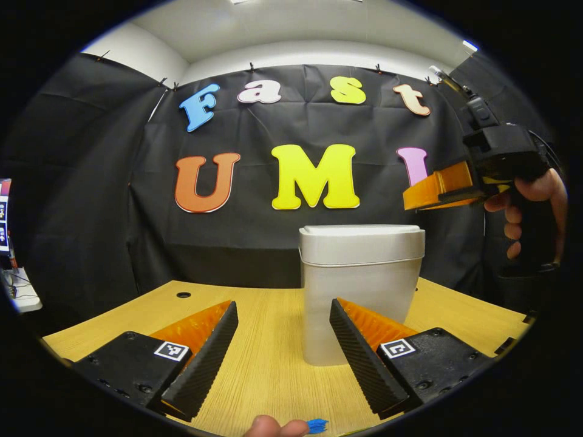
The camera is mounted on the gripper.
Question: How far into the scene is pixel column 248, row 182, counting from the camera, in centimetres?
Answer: That's 72 cm.

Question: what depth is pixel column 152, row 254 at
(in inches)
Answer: Estimated at 26 in.

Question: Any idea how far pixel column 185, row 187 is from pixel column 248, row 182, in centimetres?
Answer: Best guess: 27 cm.

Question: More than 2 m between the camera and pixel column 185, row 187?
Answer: No.

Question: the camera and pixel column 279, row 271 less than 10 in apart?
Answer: No.

